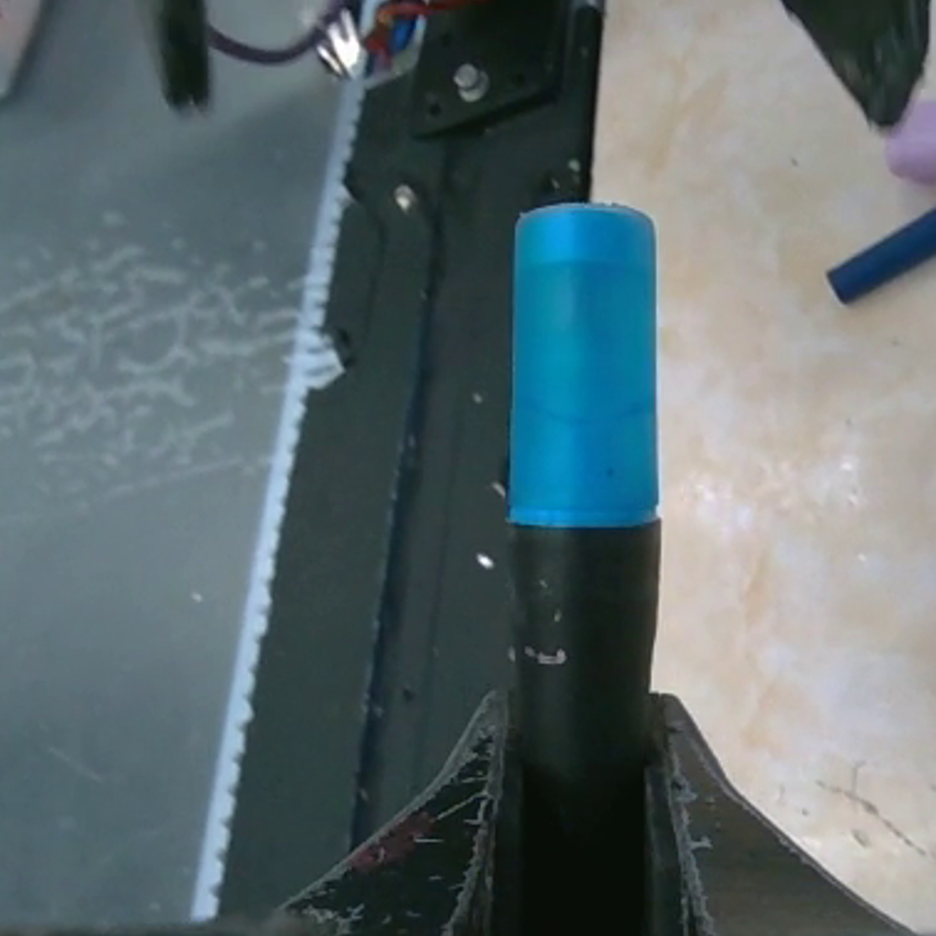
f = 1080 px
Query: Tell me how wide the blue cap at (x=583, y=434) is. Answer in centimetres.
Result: 1.5 cm
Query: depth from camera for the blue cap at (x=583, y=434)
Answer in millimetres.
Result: 108 mm
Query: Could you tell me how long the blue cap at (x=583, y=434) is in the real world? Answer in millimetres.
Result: 32 mm
